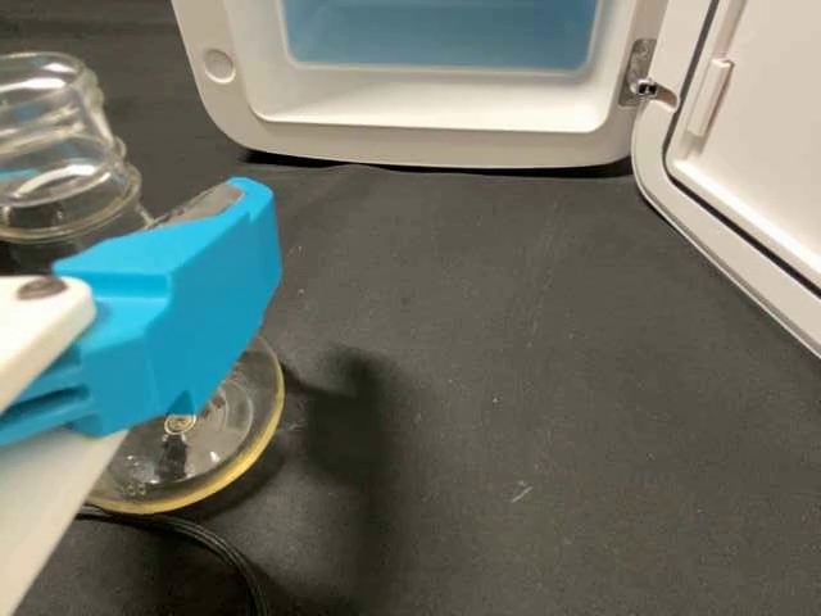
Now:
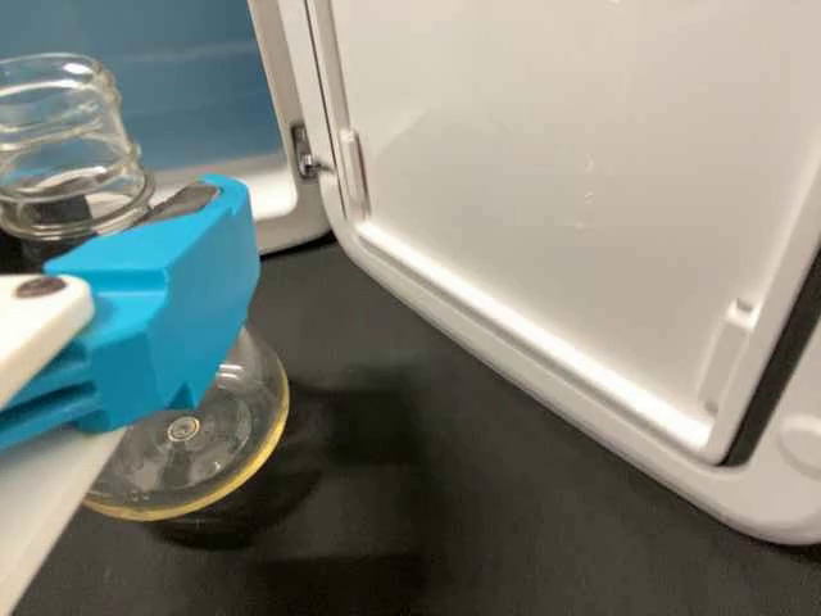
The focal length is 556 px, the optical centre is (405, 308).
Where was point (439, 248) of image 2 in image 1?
[794, 205]
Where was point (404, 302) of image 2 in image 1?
[699, 252]
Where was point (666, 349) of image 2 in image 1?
out of view
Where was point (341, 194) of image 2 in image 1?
[675, 124]
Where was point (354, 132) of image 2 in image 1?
[731, 58]
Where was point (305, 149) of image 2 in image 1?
[642, 67]
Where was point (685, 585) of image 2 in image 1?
out of view
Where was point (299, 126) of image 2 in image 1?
[648, 40]
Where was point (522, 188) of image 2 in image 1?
out of view
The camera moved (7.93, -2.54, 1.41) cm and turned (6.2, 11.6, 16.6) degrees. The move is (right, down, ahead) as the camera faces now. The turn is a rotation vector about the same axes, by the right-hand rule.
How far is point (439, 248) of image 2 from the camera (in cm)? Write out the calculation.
Same point in image 1: (794, 205)
Lens distortion: small
Without the rotation = (794, 205) rotated by (-6.2, -11.6, -16.6) degrees = (610, 194)
Parallax in x = 610 - 439 = 171 px
Pixels from centre = 610 - 405 = 205 px
Depth = (focal length * move right - pixels from centre * move ahead) / parallax = (556 * 7.93 - 205 * 1.41) / 171 = (4409.08 - 289.05) / 171 = 4120.03 / 171 = 24.1 cm
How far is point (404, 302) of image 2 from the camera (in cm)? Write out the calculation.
Same point in image 1: (699, 252)
Lens distortion: small
Without the rotation = (699, 252) rotated by (-6.2, -11.6, -16.6) degrees = (549, 255)
Parallax in x = 549 - 404 = 145 px
Pixels from centre = 549 - 405 = 144 px
Depth = (focal length * move right - pixels from centre * move ahead) / parallax = (556 * 7.93 - 144 * 1.41) / 145 = (4409.08 - 203.04) / 145 = 4206.04 / 145 = 29.0 cm
